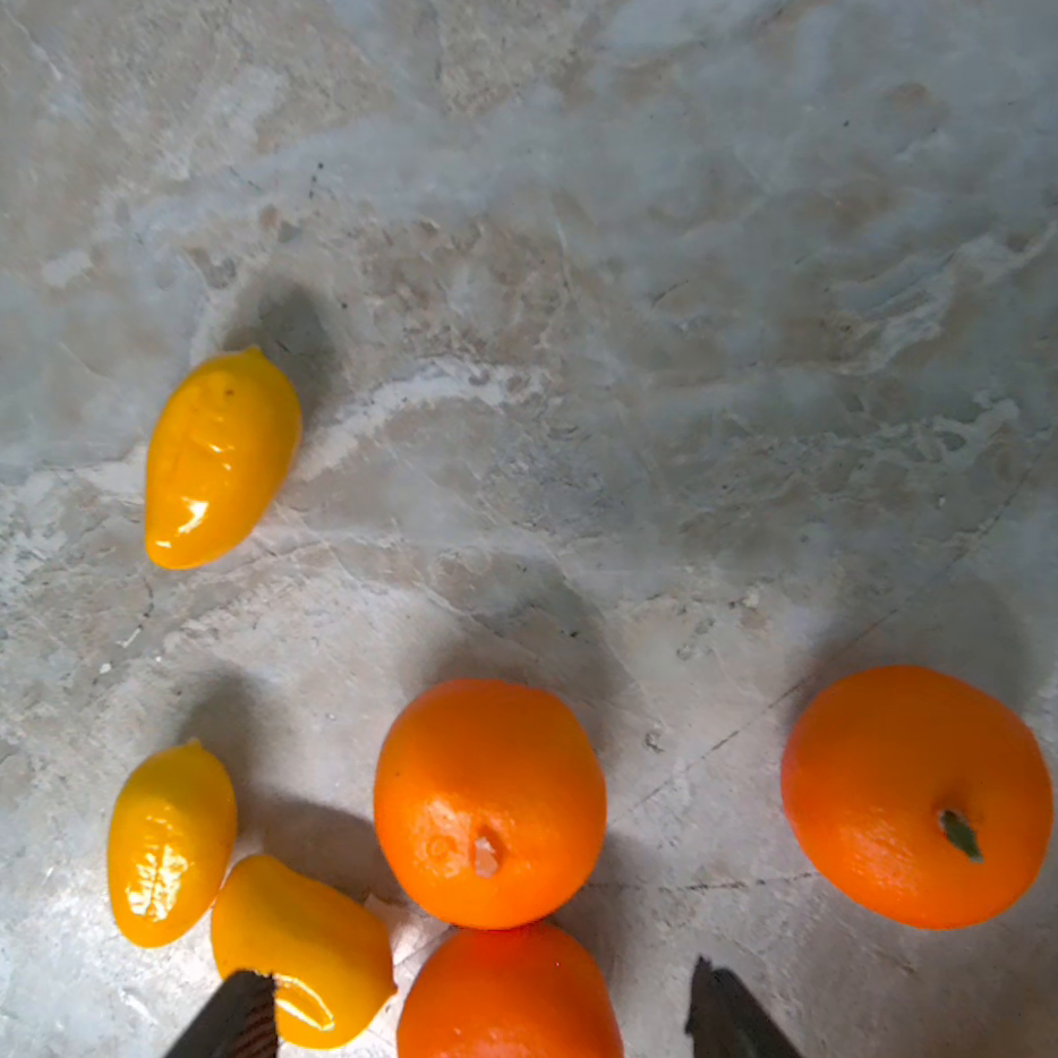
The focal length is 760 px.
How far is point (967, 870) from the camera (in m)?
0.13
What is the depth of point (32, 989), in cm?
16.9
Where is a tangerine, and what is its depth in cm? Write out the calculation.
Pixel: (915, 773)
Edges: (866, 906), (970, 686)
Span in pixels = √((970 − 866)² + (906 − 686)²) = 243 px
True span ≈ 4.0 cm
Distance = focal length × true span ÷ span in pixels = 760 × 4.0 ÷ 243 = 12.5 cm
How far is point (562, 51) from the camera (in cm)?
14.3
